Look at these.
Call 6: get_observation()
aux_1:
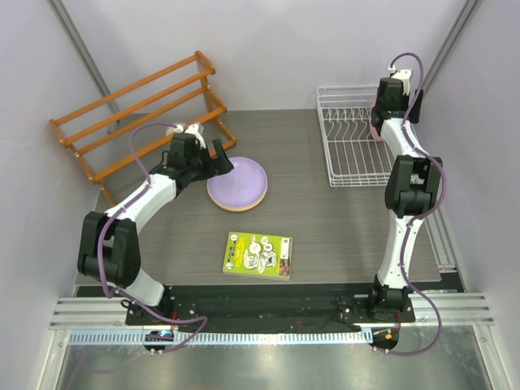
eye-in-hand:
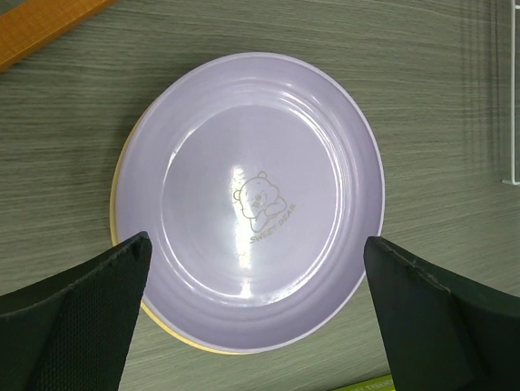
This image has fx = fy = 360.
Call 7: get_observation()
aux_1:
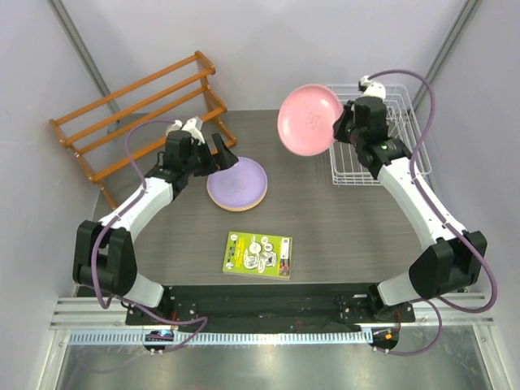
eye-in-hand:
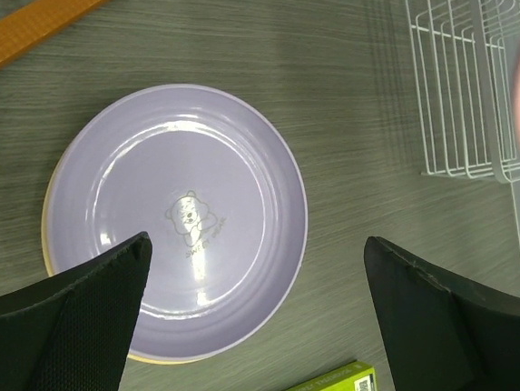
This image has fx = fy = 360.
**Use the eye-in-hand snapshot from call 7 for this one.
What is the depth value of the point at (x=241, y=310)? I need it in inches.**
The camera is 11.5 inches from the point at (x=241, y=310).

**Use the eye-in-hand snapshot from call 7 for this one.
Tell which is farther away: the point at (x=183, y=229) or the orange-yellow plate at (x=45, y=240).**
The point at (x=183, y=229) is farther.

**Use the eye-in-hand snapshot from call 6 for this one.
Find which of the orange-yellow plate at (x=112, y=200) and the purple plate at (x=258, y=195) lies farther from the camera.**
The purple plate lies farther out.

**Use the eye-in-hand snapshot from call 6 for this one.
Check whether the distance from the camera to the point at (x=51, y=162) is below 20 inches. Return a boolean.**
true

